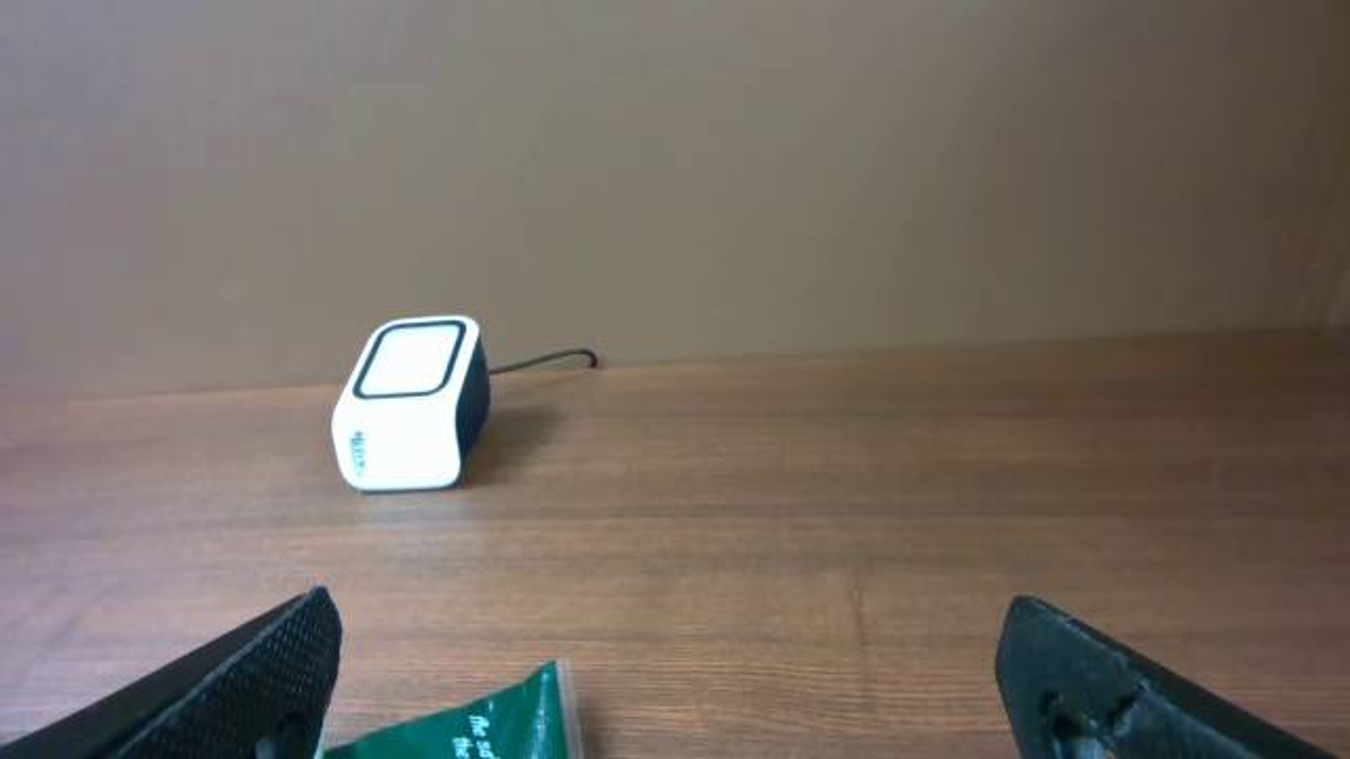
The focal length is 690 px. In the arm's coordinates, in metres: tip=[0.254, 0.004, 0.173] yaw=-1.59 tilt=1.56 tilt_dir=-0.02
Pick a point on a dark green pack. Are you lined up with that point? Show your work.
Dark green pack: at (517, 726)
Where the gripper would land if lowered straight down: below the picture
Gap right in the picture ≈ -0.075 m
Gap up in the picture ≈ 0.116 m
Picture right, in the arm's axes = (cos(yaw), sin(yaw)) = (cos(-1.59), sin(-1.59)) = (-0.019, -1.000)
Picture up, in the arm's axes = (-sin(yaw), cos(yaw)) = (1.000, -0.019)
Move = gap right * picture right + gap up * picture up = -0.075 * (-0.019, -1.000) + 0.116 * (1.000, -0.019) = (0.117, 0.073) m
New position = tip + move = (0.254, 0.004) + (0.117, 0.073) = (0.371, 0.077) m
Distance to move = sqrt(0.117^2 + 0.073^2) = 0.138 m
Lined up (within 0.02 m)? 0.138 >= 0.02, so no
